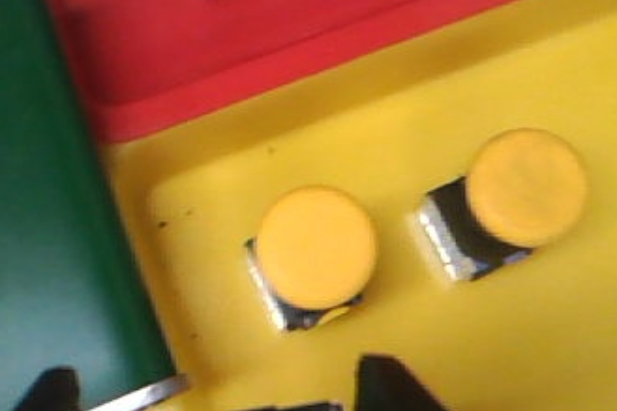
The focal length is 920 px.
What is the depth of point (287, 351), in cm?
35.0
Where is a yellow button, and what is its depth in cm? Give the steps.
Location: (527, 181)
Endpoints: (474, 160), (580, 213)
Size in the image = √((580 − 474)² + (213 − 160)²) = 119 px
Actual size ≈ 3.5 cm
Distance from the camera = focal length × actual size ÷ size in the image = 920 × 3.5 ÷ 119 = 27.1 cm
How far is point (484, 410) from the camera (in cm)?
34.5
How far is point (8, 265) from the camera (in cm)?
29.0
